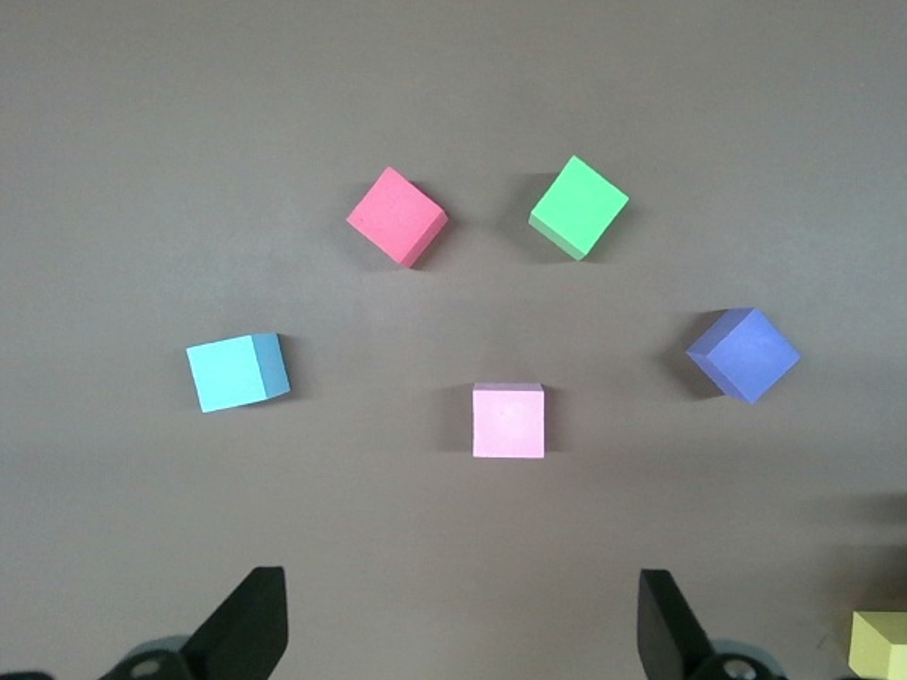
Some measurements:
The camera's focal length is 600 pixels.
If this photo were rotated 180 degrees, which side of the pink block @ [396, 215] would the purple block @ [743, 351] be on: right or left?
Left.

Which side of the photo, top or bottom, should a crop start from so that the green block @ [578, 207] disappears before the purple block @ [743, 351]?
Top.

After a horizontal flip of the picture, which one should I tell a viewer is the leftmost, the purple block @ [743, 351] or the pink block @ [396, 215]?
The purple block.

